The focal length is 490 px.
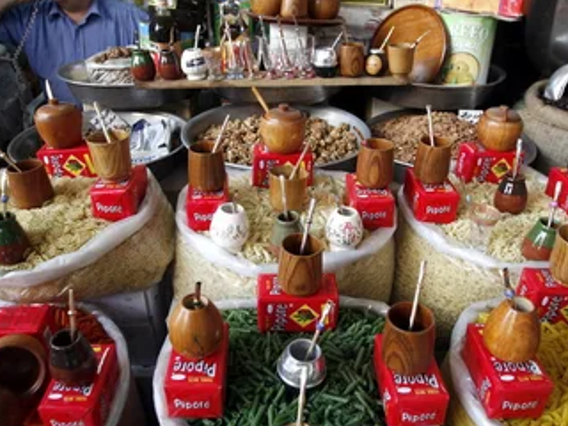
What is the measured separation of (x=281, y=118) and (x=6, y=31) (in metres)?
2.17

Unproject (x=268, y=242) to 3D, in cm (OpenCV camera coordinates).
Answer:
(-4, 8, 143)

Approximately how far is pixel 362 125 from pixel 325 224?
0.72m

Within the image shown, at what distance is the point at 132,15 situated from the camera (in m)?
2.84

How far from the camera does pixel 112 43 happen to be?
9.20ft

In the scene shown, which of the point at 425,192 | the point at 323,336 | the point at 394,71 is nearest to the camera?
the point at 323,336

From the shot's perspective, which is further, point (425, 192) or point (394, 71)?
point (394, 71)

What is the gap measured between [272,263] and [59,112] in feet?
2.64

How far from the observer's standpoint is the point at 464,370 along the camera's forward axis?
1.14 m

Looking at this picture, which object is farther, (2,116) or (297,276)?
(2,116)

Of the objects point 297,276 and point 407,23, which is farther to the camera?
point 407,23

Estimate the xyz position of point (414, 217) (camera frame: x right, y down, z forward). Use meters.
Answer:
(0.41, 0.01, 1.54)

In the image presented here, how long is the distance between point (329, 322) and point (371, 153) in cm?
52

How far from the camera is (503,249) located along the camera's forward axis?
4.63 ft

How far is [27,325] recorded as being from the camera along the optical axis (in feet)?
3.88

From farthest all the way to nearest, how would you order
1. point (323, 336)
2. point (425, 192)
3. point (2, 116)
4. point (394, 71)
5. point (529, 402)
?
point (2, 116), point (394, 71), point (425, 192), point (323, 336), point (529, 402)

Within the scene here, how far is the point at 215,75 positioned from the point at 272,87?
0.79 feet

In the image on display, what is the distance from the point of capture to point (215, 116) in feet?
6.89

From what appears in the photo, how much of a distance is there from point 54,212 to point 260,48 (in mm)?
1138

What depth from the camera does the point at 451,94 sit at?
6.82 ft

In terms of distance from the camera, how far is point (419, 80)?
2.11m

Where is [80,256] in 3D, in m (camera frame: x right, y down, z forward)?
(-0.54, 0.12, 1.32)

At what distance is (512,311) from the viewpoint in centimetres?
100
